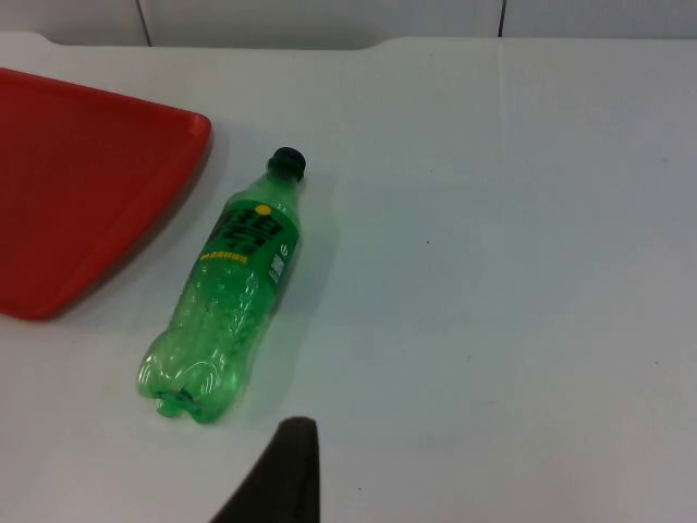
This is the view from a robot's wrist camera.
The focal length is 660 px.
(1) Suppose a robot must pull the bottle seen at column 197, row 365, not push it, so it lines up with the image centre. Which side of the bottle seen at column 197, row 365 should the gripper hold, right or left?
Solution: right
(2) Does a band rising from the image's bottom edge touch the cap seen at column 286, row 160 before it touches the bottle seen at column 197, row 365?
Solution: no
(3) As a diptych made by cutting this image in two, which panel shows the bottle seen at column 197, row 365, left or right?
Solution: left
